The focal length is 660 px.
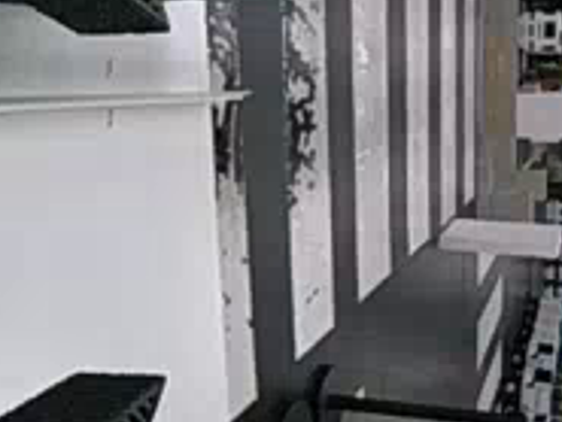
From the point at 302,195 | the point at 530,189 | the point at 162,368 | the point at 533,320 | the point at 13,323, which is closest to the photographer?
the point at 13,323

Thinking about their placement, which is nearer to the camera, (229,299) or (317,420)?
(229,299)

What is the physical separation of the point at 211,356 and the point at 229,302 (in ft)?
4.999

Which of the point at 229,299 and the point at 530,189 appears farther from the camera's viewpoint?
the point at 530,189

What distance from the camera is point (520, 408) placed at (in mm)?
8737

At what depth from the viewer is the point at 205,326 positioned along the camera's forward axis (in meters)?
0.664

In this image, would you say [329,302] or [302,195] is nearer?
[302,195]

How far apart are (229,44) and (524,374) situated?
8.292 m

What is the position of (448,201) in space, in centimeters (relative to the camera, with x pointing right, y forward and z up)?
(134.9, 518.0, 7.3)

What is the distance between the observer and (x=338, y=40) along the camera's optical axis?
2923mm

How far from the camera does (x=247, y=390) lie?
2319mm

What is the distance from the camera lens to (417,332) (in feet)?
14.621

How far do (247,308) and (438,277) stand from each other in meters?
3.005

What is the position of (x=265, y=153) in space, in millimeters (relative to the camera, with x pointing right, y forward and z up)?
(-44, 2370, 204)

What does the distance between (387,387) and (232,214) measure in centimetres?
206.2

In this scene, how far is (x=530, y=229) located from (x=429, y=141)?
3.957ft

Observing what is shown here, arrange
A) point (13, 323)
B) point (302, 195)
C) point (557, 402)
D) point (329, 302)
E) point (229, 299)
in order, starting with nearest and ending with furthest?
point (13, 323) → point (229, 299) → point (302, 195) → point (329, 302) → point (557, 402)

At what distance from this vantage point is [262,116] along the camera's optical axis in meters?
2.344

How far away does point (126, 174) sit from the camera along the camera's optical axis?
55.3 centimetres

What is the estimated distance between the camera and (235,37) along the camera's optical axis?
7.075ft

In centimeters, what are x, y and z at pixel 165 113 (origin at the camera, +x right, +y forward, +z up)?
(-9.6, 59.4, 8.4)

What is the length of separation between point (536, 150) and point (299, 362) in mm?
7754

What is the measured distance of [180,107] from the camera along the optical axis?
2.013 feet
